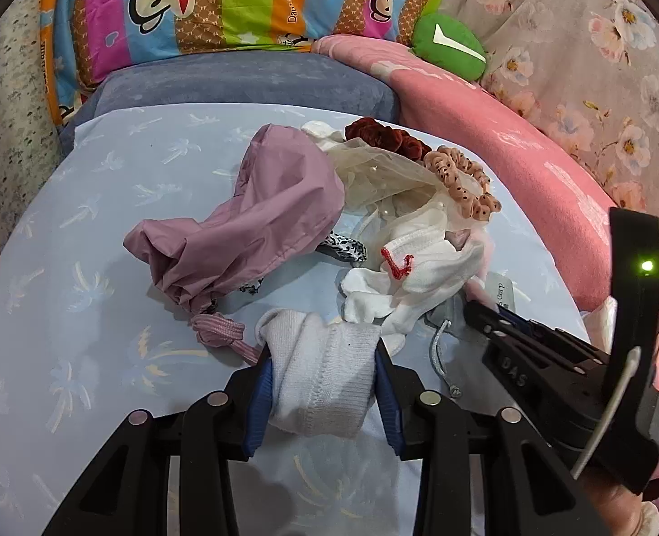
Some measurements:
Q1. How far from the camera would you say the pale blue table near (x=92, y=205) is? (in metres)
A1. 0.19m

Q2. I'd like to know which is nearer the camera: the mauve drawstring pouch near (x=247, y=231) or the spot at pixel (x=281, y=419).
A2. the spot at pixel (x=281, y=419)

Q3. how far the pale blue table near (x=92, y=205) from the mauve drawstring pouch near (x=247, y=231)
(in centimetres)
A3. 20cm

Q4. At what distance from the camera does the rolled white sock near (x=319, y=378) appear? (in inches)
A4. 4in

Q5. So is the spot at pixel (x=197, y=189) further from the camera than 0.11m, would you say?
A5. yes

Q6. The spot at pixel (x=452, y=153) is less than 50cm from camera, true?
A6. yes

